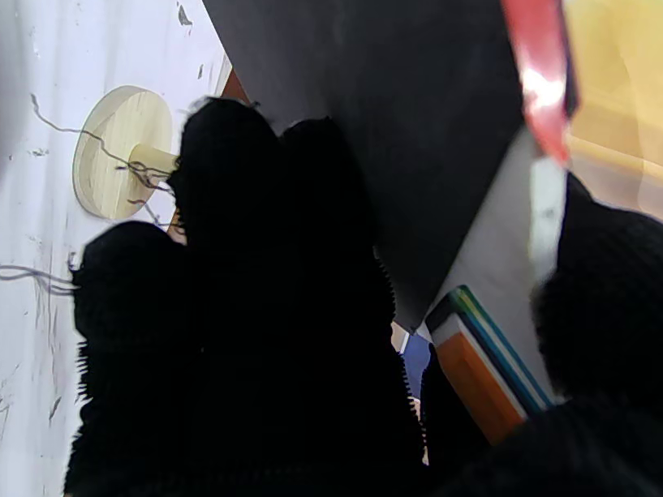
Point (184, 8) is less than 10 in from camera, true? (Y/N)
N

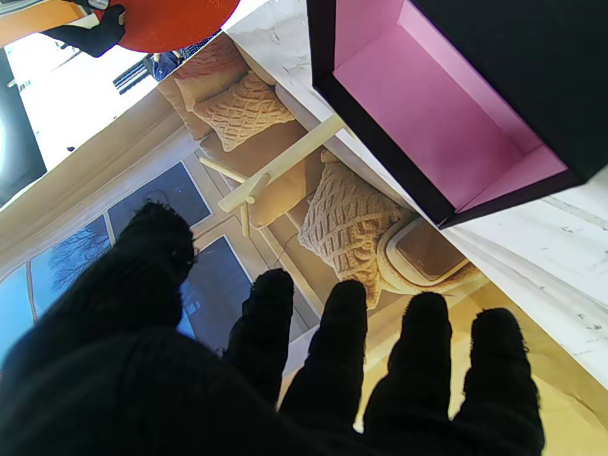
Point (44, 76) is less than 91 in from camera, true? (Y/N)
N

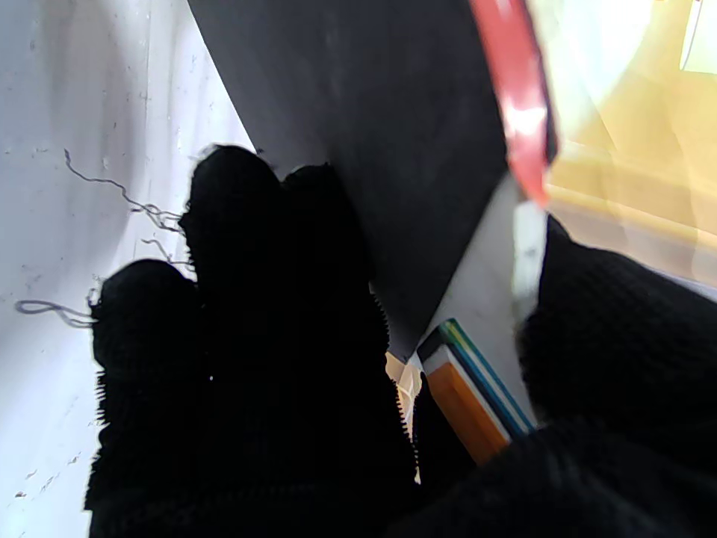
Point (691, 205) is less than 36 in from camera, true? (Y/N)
Y

